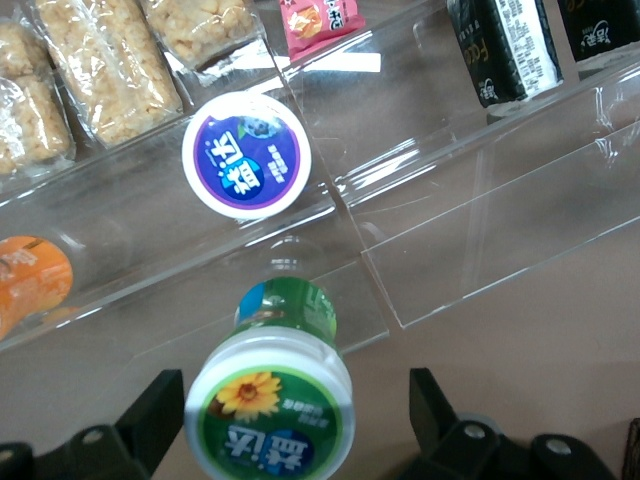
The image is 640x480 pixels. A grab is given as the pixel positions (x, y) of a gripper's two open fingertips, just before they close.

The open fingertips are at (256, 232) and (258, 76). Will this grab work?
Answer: Yes

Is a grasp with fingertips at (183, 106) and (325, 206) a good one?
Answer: Yes

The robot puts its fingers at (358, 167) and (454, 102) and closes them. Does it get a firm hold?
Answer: No

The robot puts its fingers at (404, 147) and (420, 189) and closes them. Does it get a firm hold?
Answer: Yes

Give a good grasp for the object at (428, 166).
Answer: [[381, 199], [473, 131]]

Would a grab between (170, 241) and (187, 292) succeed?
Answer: Yes

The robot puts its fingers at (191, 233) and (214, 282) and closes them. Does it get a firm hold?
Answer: Yes

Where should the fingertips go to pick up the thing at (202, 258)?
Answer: [[176, 237], [192, 292]]

